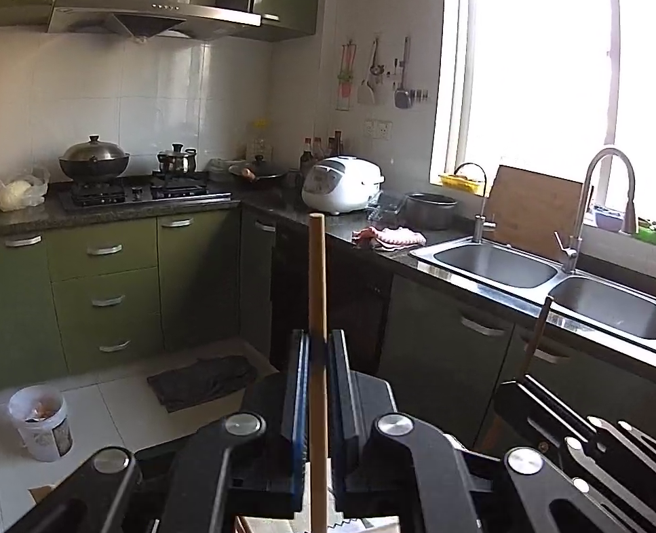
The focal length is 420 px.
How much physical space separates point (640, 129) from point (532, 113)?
0.454m

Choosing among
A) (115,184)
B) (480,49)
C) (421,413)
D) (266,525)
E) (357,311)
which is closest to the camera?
(266,525)

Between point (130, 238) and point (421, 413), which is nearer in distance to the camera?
point (421, 413)

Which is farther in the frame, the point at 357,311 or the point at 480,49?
the point at 480,49

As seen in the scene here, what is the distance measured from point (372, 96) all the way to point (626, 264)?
133.7cm

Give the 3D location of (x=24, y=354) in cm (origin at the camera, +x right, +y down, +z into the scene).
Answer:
(-125.3, 39.0, 137.2)

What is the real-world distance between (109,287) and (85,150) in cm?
58.7

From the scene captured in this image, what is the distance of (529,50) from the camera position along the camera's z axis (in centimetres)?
137.1

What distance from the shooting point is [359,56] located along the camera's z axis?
1.863 metres

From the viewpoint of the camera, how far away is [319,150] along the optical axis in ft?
6.754

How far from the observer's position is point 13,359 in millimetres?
1347

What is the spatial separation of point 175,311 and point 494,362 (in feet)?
4.495

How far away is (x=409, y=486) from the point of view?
69mm

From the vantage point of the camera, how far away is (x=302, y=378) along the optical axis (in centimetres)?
10.0

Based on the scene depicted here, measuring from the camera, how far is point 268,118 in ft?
7.632

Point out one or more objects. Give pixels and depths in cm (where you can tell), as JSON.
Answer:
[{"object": "white rice cooker", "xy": [342, 184], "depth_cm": 159.2}, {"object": "double sink", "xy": [549, 284], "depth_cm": 108.8}, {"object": "stove", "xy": [144, 191], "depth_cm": 171.7}, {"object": "pale wooden chopstick", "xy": [315, 340]}, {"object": "window", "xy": [614, 106]}]

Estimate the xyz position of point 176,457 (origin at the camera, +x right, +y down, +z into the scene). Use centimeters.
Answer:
(-3.0, 3.8, 7.3)

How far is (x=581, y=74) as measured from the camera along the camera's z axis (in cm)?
123.9
